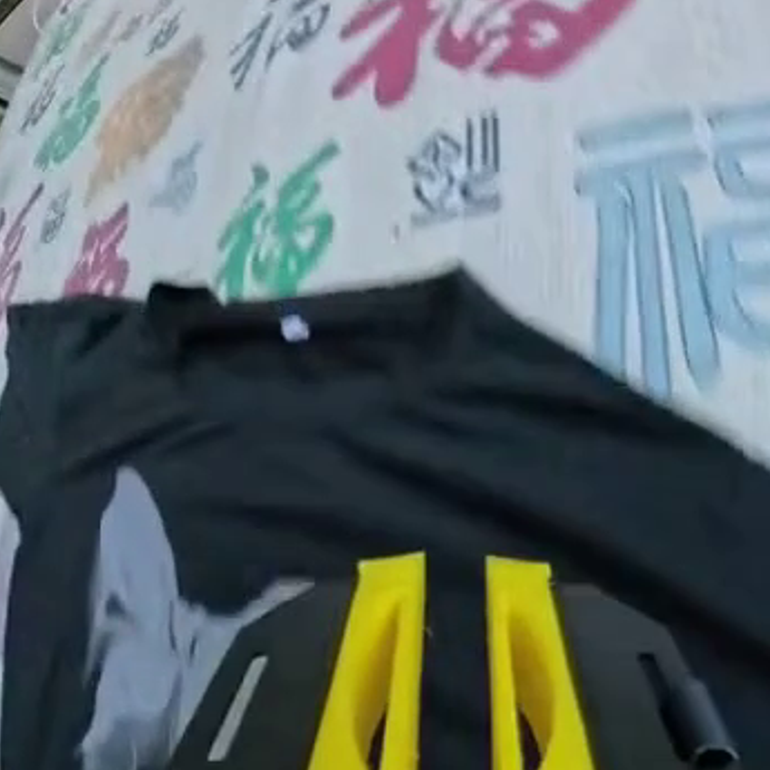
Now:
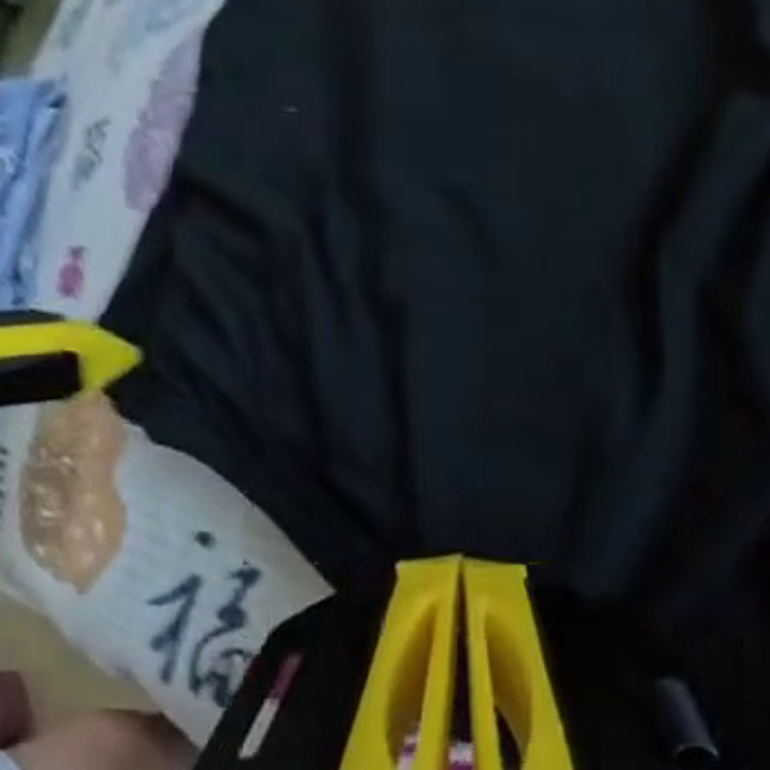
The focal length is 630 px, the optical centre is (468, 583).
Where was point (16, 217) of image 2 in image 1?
out of view
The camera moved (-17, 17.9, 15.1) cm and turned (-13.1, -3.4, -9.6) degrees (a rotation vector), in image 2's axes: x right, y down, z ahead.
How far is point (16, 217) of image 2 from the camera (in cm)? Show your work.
Same point in image 1: out of view, so can't triangulate
Depth ≈ 47.4 cm
